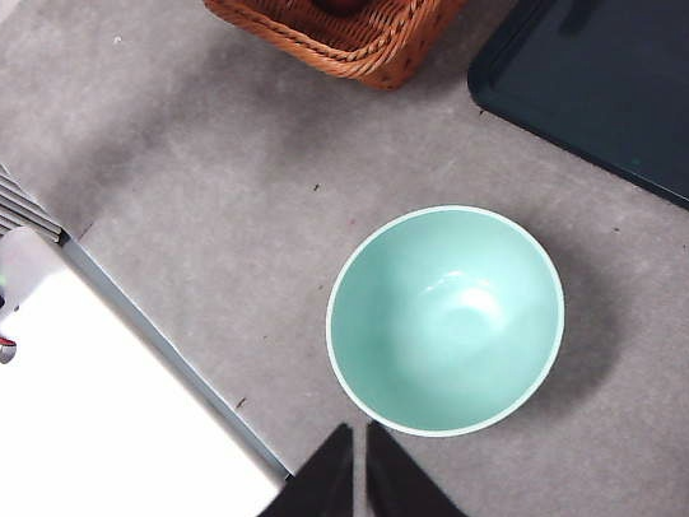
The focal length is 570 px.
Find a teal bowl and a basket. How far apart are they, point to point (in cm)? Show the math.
Teal bowl: pixel (446, 306), depth ≈ 33.8 cm
Basket: pixel (376, 47), depth ≈ 34.5 cm
Gap across the image ≈ 16.0 cm
Depth gap = 34.5 - 33.8 = 0.7 cm
Distance = sqrt(gap across the image^2 + depth gap^2) = sqrt(16.0^2 + 0.7^2) = 16.0 cm
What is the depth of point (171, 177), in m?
0.463
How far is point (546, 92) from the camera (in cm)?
36.0
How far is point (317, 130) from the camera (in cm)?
42.3
